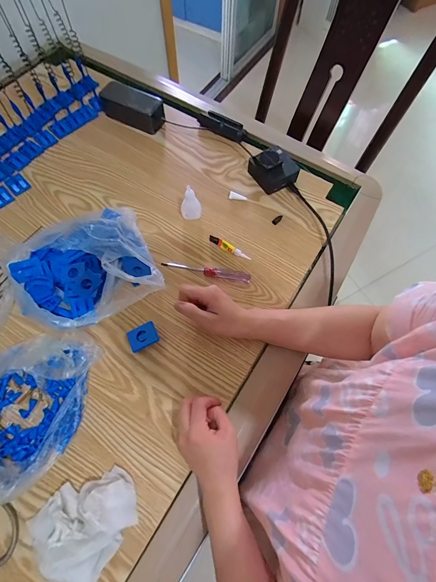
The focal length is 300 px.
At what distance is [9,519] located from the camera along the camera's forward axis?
1.214 ft

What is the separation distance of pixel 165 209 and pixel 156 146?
162mm

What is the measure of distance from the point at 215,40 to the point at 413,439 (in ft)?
8.674

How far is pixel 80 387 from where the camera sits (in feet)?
1.371

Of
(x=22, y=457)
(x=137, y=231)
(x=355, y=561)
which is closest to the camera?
(x=355, y=561)

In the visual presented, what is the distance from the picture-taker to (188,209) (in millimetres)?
532

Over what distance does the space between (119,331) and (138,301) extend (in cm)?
5.6

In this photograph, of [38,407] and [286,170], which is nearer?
[38,407]

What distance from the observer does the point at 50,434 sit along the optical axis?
15.34 inches

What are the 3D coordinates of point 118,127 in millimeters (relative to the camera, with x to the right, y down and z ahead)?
(-218, -357, 653)

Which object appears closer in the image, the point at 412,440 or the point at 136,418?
the point at 412,440

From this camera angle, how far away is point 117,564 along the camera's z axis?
0.358 meters

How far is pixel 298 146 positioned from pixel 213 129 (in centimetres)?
18.8

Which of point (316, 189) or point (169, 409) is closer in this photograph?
point (169, 409)

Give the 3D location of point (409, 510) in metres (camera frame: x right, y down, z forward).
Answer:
(0.133, 0.152, 0.207)

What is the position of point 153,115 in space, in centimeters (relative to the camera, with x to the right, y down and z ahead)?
(-13.0, -35.3, 60.1)

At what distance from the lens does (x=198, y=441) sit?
352 mm

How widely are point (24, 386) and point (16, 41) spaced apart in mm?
619

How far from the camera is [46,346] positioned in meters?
0.440

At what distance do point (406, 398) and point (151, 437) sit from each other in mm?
318

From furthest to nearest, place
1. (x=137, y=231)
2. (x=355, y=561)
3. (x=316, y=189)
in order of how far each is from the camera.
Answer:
(x=316, y=189) → (x=137, y=231) → (x=355, y=561)

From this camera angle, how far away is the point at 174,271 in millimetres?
511

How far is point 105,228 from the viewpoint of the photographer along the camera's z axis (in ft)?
1.566
